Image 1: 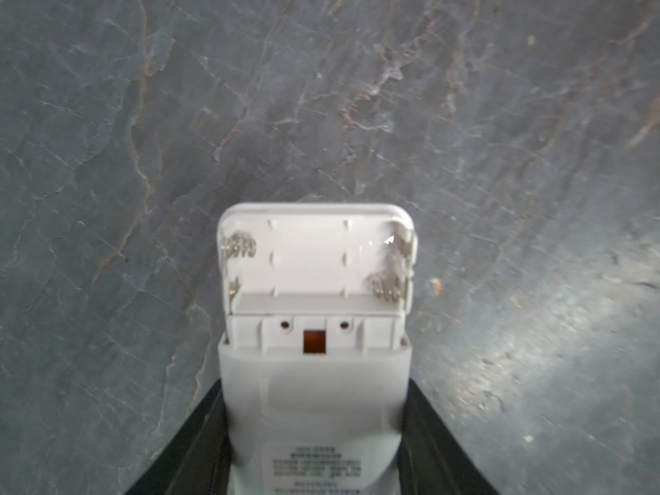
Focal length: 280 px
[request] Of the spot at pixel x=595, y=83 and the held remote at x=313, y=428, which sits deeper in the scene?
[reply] the spot at pixel x=595, y=83
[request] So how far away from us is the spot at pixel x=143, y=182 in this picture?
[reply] around 170 mm
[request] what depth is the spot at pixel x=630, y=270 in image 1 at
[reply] around 144 mm
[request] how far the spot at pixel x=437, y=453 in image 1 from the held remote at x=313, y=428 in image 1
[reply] around 32 mm
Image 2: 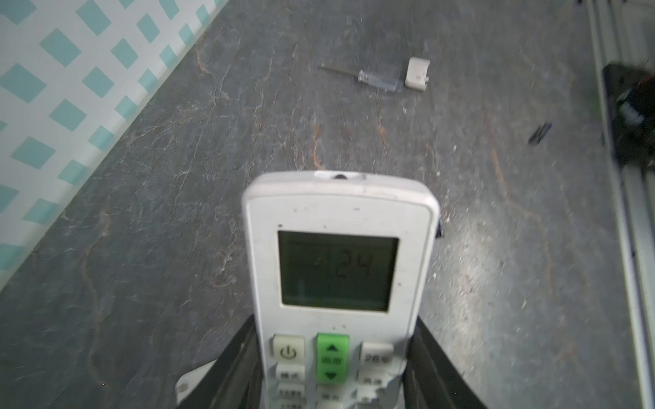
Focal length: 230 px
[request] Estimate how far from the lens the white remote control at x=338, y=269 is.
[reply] around 67 mm
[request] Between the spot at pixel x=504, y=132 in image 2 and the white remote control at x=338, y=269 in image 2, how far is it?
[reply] around 407 mm
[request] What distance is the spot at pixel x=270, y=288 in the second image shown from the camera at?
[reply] around 71 mm
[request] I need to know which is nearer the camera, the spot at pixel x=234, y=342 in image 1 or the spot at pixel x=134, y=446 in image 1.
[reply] the spot at pixel x=234, y=342 in image 1
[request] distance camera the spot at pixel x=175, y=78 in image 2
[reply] around 389 mm
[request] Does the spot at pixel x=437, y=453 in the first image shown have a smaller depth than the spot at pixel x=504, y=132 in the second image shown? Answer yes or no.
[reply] yes
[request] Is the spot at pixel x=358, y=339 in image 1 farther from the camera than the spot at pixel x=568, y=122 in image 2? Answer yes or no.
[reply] no
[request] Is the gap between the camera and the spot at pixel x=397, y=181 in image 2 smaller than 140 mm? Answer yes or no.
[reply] yes
